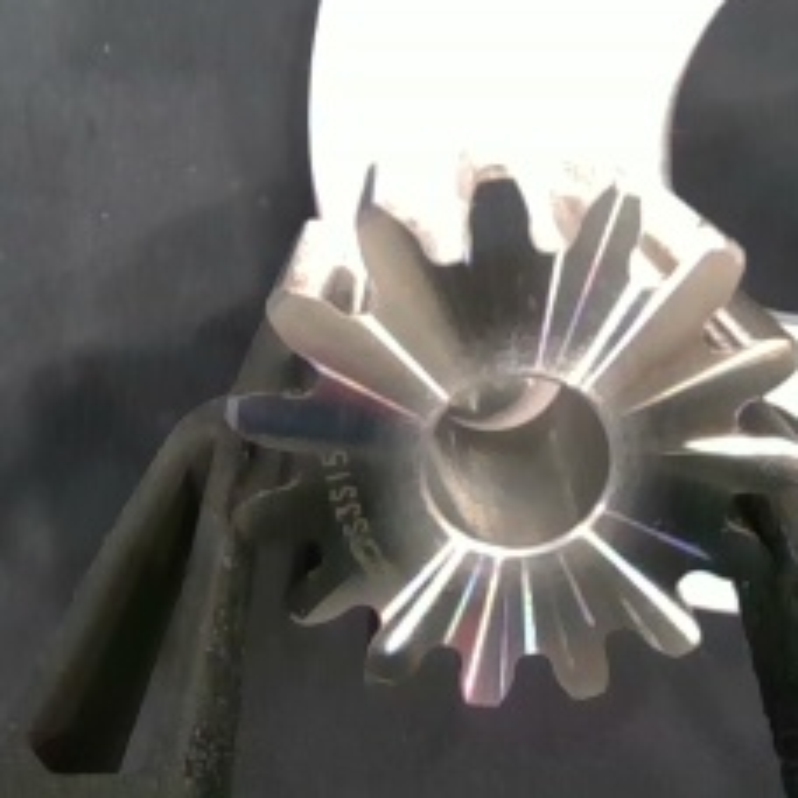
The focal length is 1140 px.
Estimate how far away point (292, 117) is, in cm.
14.5
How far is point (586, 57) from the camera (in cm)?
13.9
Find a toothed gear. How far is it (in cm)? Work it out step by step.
Position in the image: (530, 428)
Endpoints: (243, 434), (792, 434)
Size in pixels = 792 - 243 = 549 px
True size ≈ 4.9 cm
Depth = focal length * true size / size in pixels = 1140 * 4.9 / 549 = 10.2 cm
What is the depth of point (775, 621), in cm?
10.2
